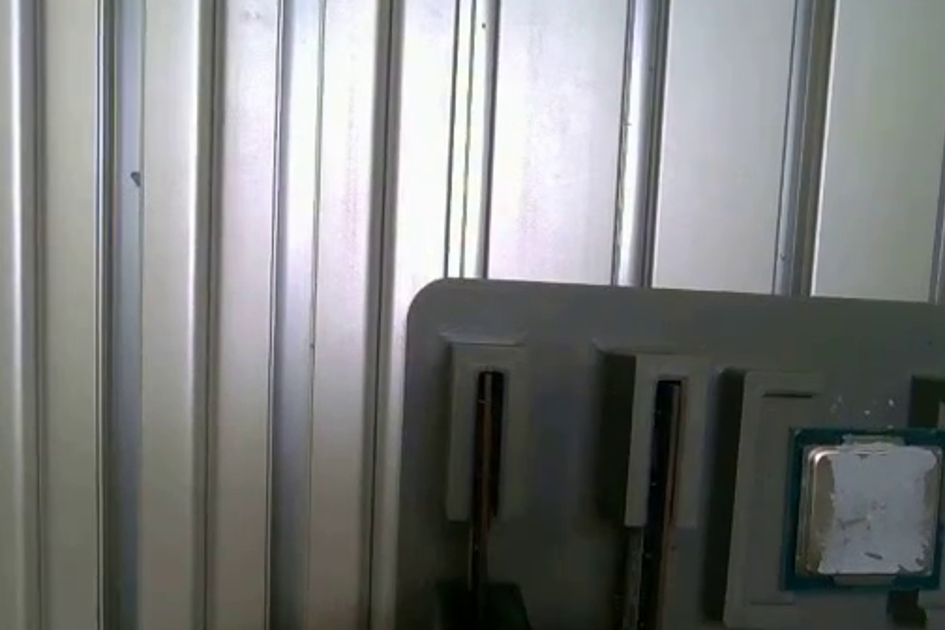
<question>check: width of the square silver CPU chip at 865,490 < 5.2 centimeters? Format: JSON</question>
<answer>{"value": true}</answer>
<question>How far off is the square silver CPU chip at 865,490 from whoever took this picture (centimetres)? Roughly is fine. Format: JSON</question>
<answer>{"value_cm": 16}</answer>
